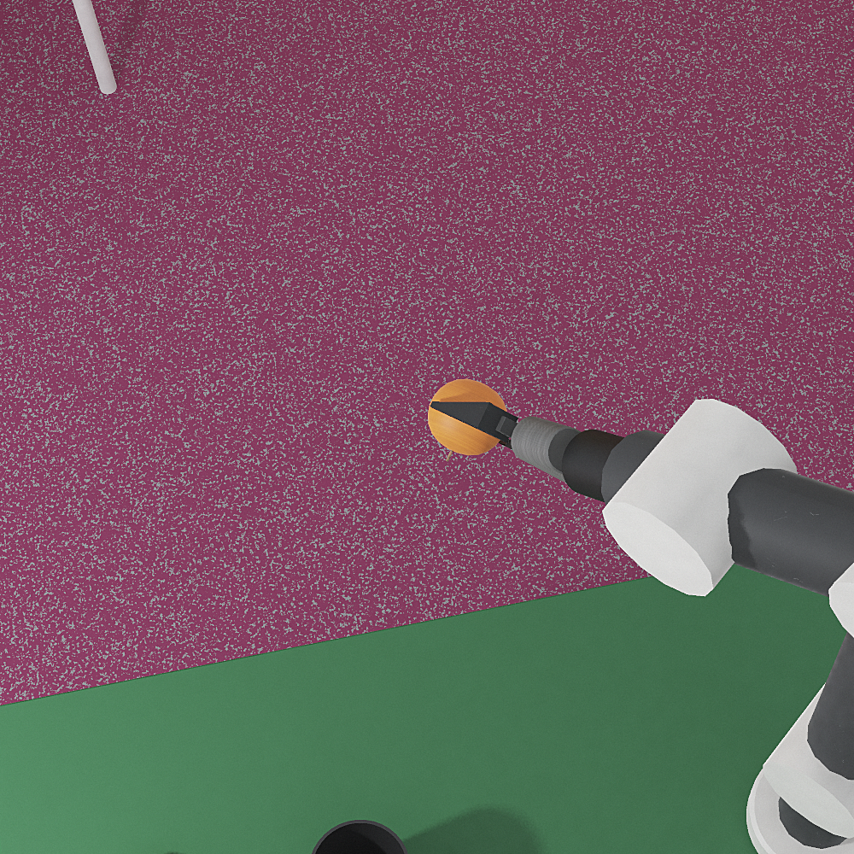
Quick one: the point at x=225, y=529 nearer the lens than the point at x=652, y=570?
No.
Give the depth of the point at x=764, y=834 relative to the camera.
About 5.6 ft.
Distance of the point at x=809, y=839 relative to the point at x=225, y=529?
About 4.2 ft, straight-line.
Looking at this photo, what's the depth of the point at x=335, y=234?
Roughly 9.9 ft from the viewpoint.
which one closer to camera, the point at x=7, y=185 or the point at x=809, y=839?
The point at x=809, y=839, it seems.
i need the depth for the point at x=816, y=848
Its depth is about 5.6 ft.
